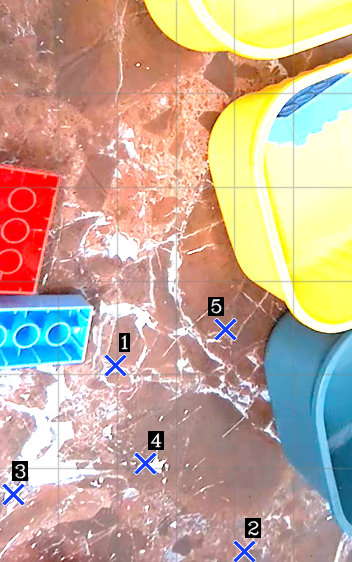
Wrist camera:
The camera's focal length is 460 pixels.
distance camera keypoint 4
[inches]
14.1 inches.
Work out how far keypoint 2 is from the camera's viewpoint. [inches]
17.1 inches.
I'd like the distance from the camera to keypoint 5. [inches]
14.0 inches.
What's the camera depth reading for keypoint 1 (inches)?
12.6 inches.
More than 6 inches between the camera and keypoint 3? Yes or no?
Yes.
